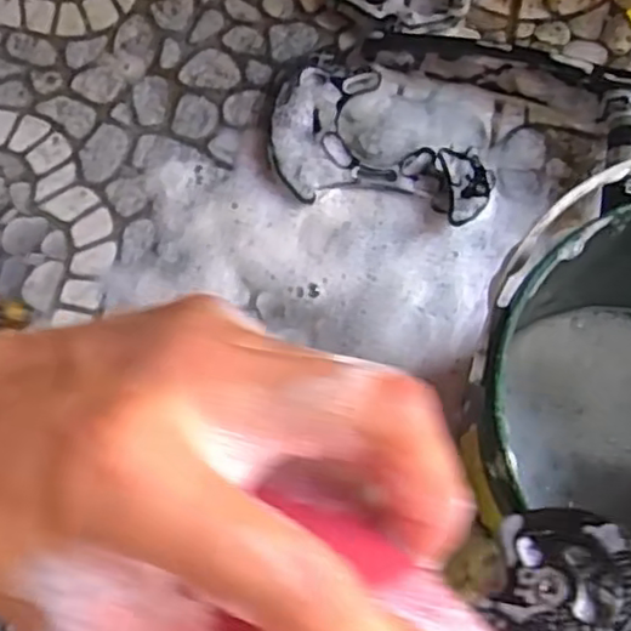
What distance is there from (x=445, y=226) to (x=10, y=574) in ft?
1.314

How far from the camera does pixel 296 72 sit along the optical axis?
0.556 metres

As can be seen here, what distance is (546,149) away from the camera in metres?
0.553

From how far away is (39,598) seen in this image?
0.185 metres

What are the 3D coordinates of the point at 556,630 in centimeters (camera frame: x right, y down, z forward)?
(7.2, 9.3, 24.4)

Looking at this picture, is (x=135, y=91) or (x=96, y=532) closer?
(x=96, y=532)

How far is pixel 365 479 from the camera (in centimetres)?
21.7

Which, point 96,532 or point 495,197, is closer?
point 96,532

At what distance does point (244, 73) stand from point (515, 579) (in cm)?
42.7

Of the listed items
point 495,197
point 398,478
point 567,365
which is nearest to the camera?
point 398,478

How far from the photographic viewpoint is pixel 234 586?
169 mm

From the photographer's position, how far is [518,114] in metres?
0.557

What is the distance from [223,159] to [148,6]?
0.462ft

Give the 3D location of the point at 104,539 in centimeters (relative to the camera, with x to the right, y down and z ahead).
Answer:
(-4.3, 4.6, 17.1)

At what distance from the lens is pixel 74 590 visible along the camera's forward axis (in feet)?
0.605

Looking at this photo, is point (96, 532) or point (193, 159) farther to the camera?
point (193, 159)

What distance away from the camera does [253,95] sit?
570 mm

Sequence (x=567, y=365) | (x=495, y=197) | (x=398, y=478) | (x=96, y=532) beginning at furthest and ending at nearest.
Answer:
1. (x=495, y=197)
2. (x=567, y=365)
3. (x=398, y=478)
4. (x=96, y=532)

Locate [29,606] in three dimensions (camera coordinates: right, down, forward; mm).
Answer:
(-64, 65, 188)

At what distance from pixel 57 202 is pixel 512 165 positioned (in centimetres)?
31.8

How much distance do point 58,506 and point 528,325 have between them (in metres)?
0.362

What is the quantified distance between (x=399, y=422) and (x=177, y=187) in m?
0.399

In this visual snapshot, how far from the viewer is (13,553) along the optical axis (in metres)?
0.179
